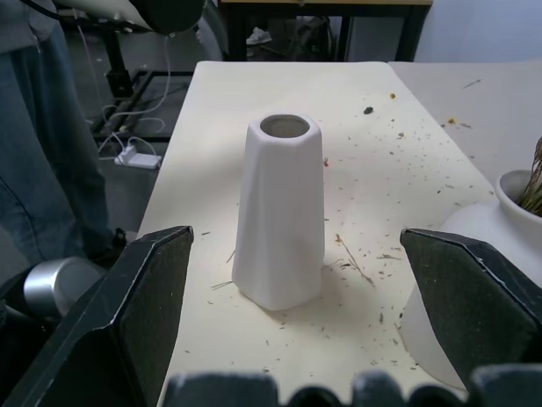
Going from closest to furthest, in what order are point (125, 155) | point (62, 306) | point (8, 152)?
1. point (62, 306)
2. point (8, 152)
3. point (125, 155)

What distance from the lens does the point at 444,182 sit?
398 millimetres

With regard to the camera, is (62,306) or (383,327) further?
(62,306)

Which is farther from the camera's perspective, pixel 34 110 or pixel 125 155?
pixel 125 155

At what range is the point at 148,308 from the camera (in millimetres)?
68

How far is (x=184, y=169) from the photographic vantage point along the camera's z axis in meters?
0.412

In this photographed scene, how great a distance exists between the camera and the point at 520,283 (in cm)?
6.6

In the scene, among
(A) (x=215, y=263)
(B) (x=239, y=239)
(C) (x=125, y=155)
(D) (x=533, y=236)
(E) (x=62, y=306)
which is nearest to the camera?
(D) (x=533, y=236)

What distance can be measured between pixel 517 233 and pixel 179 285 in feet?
0.524

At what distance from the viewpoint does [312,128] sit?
0.196m

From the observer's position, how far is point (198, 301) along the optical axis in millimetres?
271

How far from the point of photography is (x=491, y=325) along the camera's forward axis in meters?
0.067

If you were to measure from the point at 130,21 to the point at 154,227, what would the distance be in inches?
7.30

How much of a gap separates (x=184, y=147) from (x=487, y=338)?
427mm

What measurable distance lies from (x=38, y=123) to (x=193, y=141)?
0.587 meters

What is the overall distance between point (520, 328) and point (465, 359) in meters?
0.019

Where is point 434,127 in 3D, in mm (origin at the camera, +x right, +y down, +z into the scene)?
(235, -109, 499)

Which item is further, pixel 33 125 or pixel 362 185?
pixel 33 125

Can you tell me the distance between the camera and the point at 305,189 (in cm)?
20.0

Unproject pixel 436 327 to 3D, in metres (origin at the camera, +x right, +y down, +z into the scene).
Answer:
(0.042, 0.031, 0.087)

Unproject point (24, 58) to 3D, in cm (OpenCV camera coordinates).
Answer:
(-51.8, -30.5, 72.3)

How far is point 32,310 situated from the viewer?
37.3 centimetres

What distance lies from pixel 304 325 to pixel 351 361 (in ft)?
0.133
